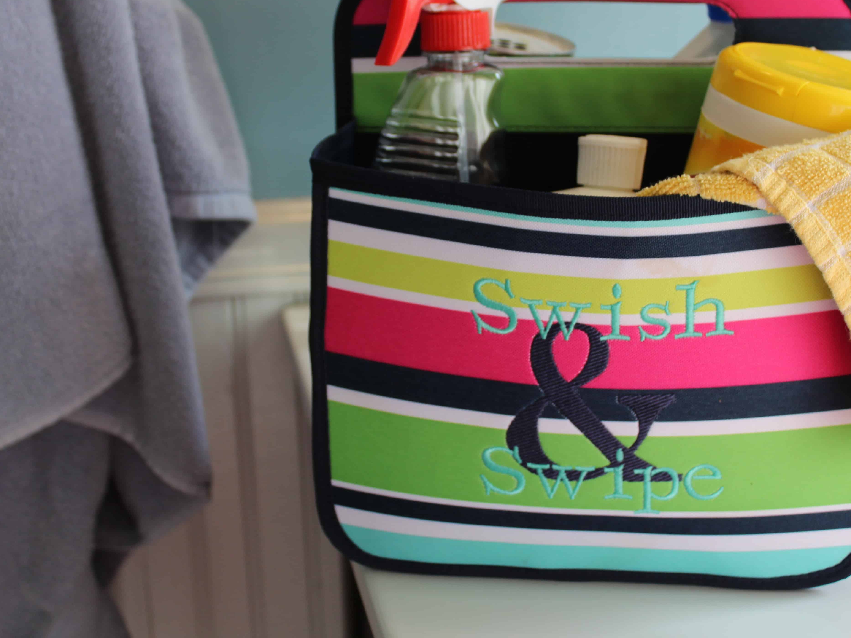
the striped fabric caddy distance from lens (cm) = 45.6
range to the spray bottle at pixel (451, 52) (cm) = 51.4
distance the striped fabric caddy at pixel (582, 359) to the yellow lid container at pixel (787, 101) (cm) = 15.1
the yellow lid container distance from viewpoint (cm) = 46.7
